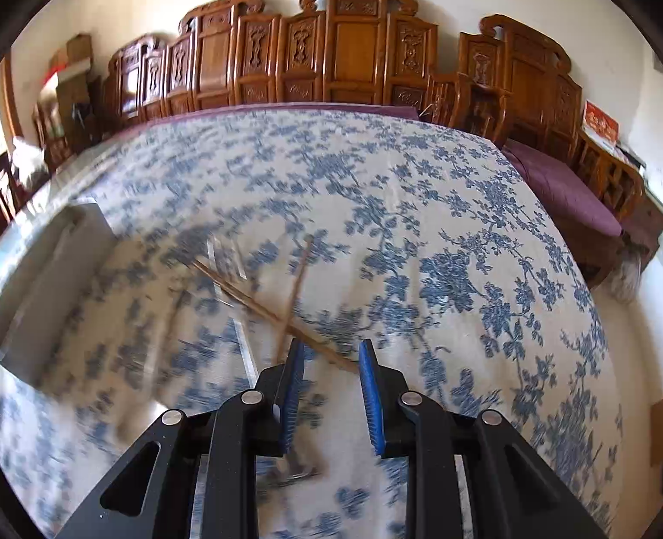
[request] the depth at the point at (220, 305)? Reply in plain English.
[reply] Relative to the camera, the point at (220, 305) sits at a depth of 18.0 cm.
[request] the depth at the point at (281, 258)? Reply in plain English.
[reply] Relative to the camera, the point at (281, 258) sits at a depth of 21.2 cm.
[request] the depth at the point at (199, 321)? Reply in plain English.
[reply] Relative to the camera, the point at (199, 321) sits at a depth of 17.0 cm.
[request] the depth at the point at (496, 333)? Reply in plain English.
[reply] Relative to the camera, the point at (496, 333) sits at a depth of 16.6 cm.
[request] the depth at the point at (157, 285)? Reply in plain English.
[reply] Relative to the camera, the point at (157, 285) sits at a depth of 19.1 cm.
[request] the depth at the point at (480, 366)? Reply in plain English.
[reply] Relative to the camera, the point at (480, 366) sits at a depth of 14.9 cm.
